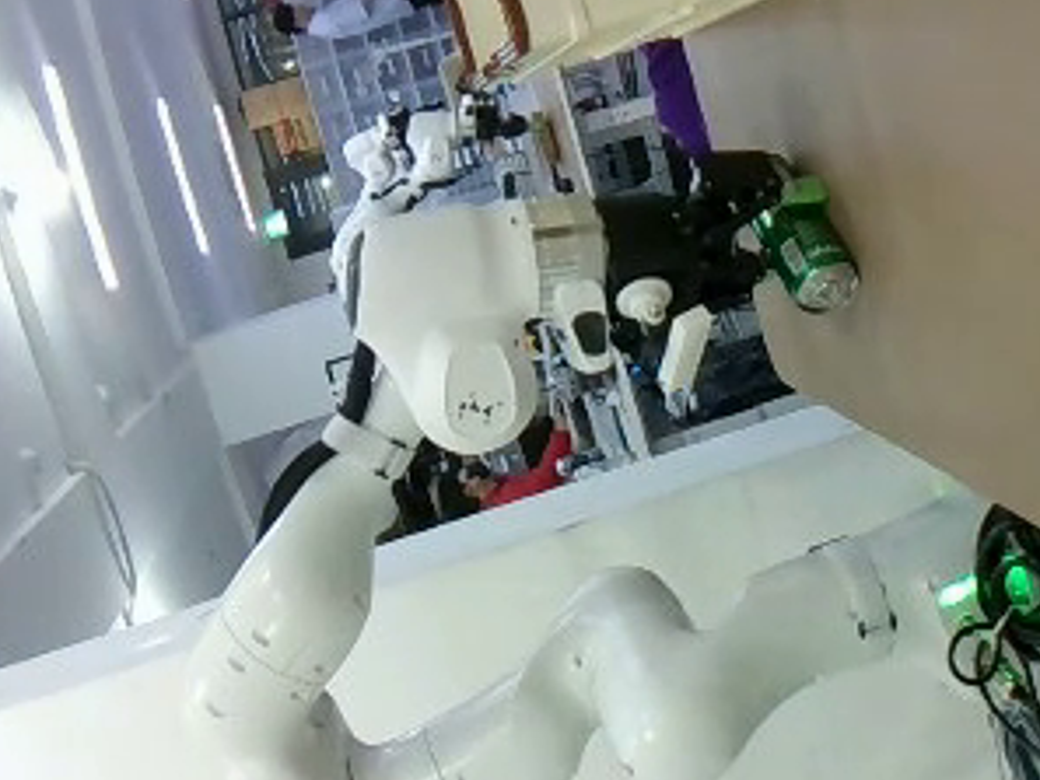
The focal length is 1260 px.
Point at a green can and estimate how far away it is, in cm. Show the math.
Position in the image: (803, 246)
Edge pixels: (783, 198), (838, 307)
Size in pixels = sqrt((838 - 783)**2 + (307 - 198)**2) = 122 px
Real size ~ 9.0 cm
Depth = focal length * real size / size in pixels = 1260 * 9.0 / 122 = 93.0 cm
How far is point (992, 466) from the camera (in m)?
0.777
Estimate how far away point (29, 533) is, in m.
3.191
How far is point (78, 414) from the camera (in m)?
3.865
